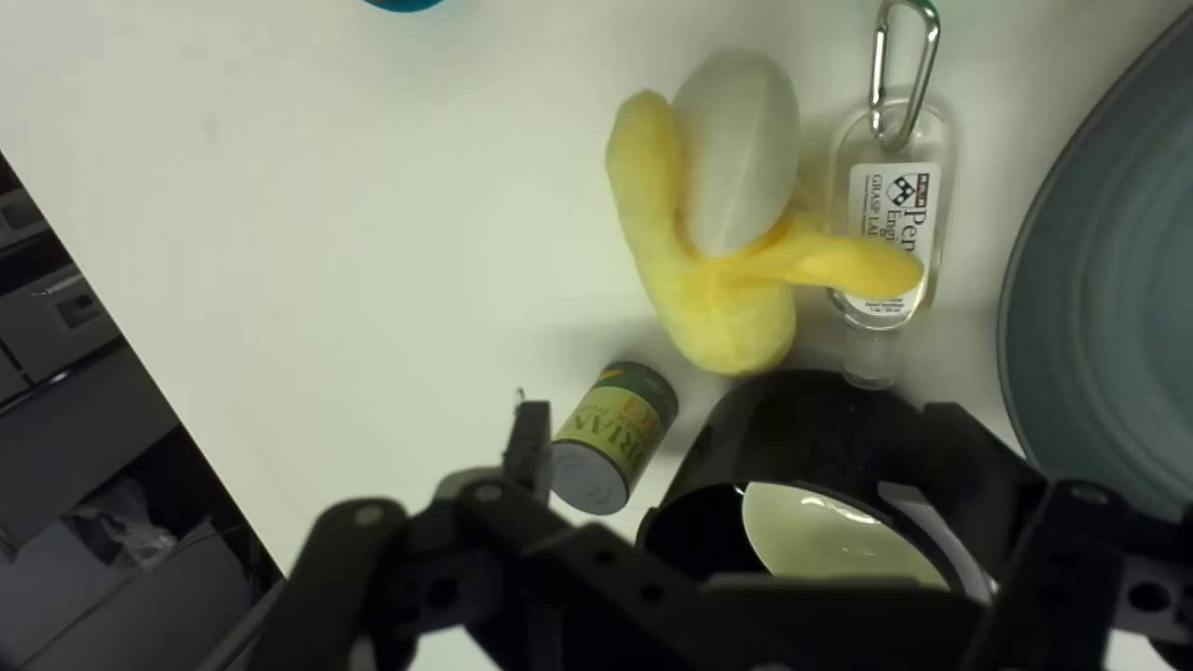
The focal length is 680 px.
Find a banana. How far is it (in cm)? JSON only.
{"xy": [728, 311], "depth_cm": 22.6}
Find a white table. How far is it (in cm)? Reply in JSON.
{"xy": [373, 234], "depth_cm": 35.5}
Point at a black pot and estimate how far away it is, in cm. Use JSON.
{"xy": [793, 419], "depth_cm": 25.2}
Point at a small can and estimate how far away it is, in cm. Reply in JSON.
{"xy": [611, 428], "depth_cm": 29.5}
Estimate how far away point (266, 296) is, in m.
0.434
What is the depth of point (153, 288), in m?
0.494
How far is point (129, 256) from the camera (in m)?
0.484
